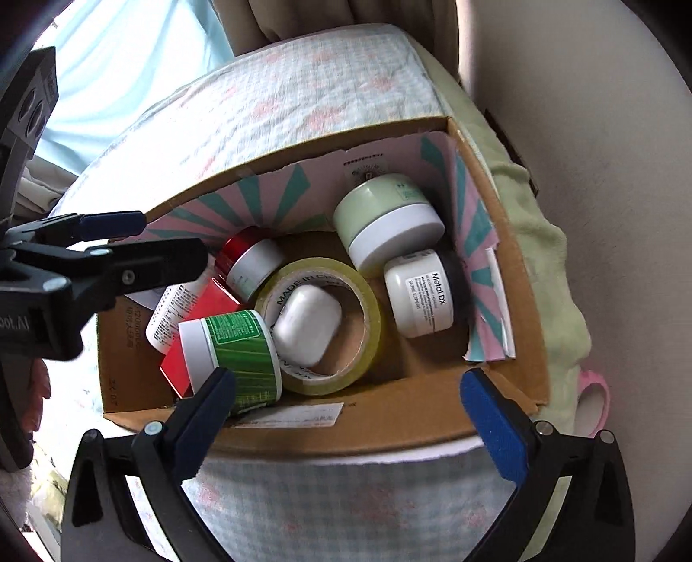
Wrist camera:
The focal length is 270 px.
What's the depth of the red carton at column 177, row 363 in this frame?
(1) 191 mm
(2) 400 mm
Answer: 1
The pale green jar at column 385, row 221 is how far from the camera?
(1) 150 mm
(2) 61 mm
(3) 96 mm
Answer: 1
What distance is the green towel at column 541, row 242 from the camera at?
(1) 466 mm
(2) 708 mm
(3) 306 mm
(4) 201 mm
Answer: 4
what depth is the open cardboard box at column 368, row 419 at
(1) 79 mm
(2) 123 mm
Answer: 2
Camera-to-white jar at column 420, row 298 range?
(1) 104 mm
(2) 151 mm
Answer: 2
What's the camera's distance to the white bottle at column 167, row 320?
(1) 198 mm
(2) 93 mm
Answer: 1
What's the camera depth reading for the green-labelled jar at column 234, row 346?
(1) 142 mm
(2) 285 mm
Answer: 1
